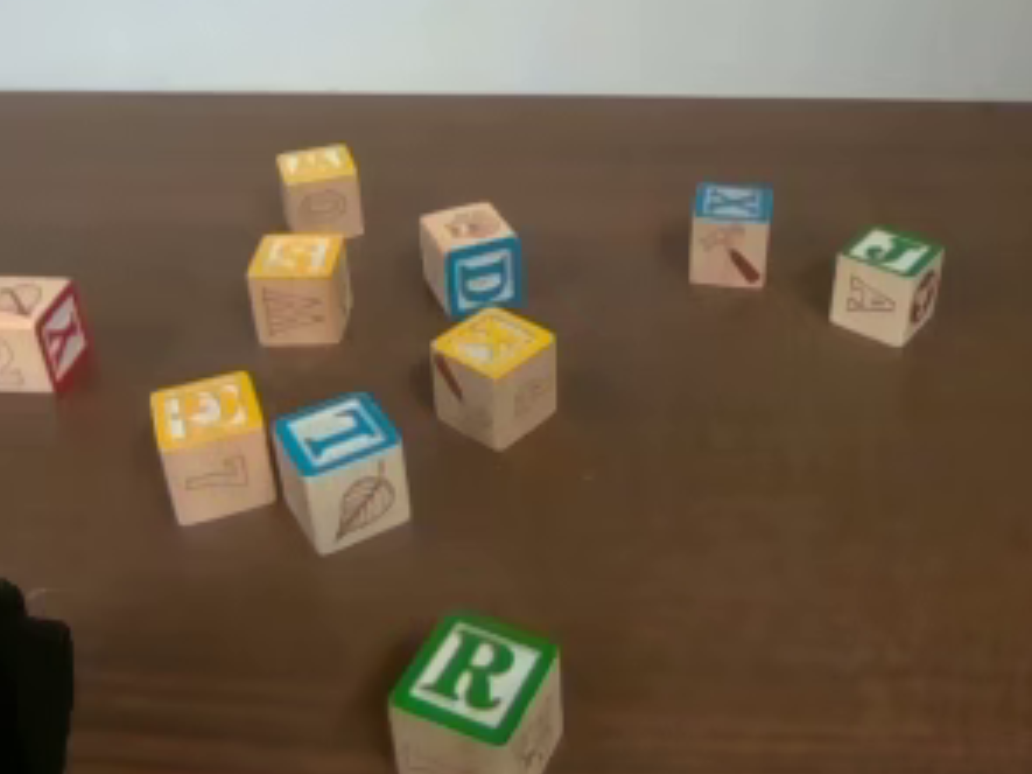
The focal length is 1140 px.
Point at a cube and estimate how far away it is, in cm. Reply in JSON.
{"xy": [491, 358], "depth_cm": 36.4}
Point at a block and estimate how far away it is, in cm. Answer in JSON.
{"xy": [477, 709], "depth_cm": 25.1}
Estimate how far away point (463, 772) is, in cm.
25.3
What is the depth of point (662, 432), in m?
0.38
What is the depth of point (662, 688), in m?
0.29
